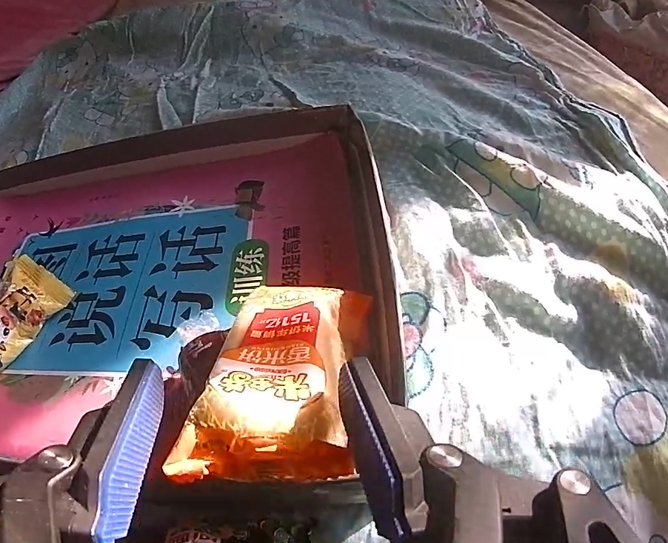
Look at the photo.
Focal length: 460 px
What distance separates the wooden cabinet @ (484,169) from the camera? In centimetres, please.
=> Not in this picture.
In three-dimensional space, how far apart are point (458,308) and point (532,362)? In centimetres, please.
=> About 4.3 centimetres.
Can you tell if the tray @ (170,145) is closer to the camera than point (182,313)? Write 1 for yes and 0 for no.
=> 0
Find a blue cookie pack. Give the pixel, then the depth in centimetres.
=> No blue cookie pack in this image.
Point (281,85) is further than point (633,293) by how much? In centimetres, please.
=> About 20.5 centimetres.
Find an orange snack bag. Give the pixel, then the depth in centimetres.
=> (277,370), 13.8 centimetres
